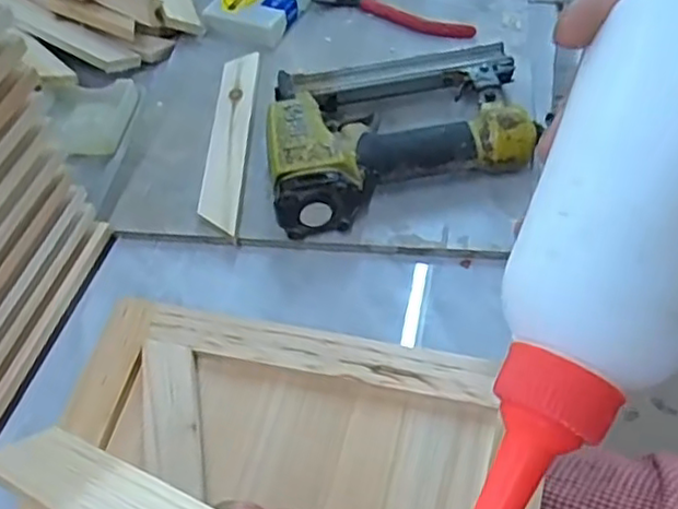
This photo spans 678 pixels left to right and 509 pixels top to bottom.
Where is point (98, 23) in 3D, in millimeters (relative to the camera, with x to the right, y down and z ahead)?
(-198, -191, 583)

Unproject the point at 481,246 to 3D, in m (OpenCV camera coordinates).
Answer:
(0.090, -0.005, 0.446)

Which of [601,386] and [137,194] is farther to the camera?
[137,194]

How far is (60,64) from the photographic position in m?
0.562

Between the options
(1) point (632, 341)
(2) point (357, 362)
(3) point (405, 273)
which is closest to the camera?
(1) point (632, 341)

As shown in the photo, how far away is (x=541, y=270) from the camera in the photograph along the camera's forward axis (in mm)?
170

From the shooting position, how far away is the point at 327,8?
62.7 cm

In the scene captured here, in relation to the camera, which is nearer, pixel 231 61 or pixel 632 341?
pixel 632 341

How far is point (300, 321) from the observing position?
0.435 meters

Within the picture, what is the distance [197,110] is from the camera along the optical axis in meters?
0.548

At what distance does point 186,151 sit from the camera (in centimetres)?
52.1

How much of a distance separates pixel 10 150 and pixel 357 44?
31.3 cm

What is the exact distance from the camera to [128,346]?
0.404 metres

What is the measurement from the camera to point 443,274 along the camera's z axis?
443mm

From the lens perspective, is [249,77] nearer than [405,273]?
No

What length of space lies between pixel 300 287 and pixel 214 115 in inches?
6.73

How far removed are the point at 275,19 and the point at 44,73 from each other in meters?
0.192

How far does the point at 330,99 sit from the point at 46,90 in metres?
0.239

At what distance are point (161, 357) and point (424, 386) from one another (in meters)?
0.148

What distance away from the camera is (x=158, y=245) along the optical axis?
18.66 inches

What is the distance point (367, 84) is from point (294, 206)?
13.0 centimetres

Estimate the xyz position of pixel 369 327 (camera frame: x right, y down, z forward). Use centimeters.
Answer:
(1.8, 4.4, 42.4)

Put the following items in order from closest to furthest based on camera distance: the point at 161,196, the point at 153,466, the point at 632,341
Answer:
the point at 632,341
the point at 153,466
the point at 161,196
